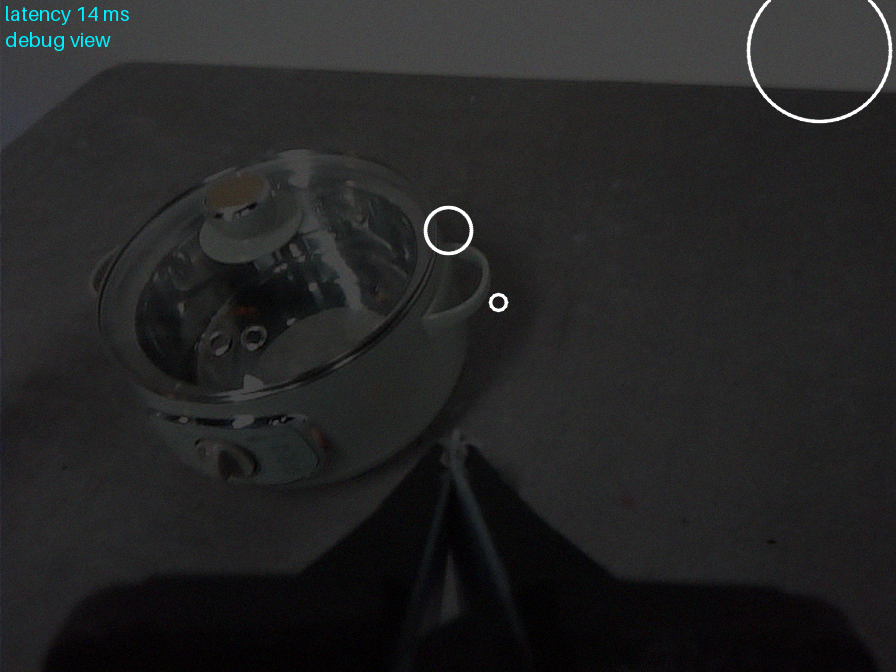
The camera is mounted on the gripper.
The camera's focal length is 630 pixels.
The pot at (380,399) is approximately 24 centimeters in width.
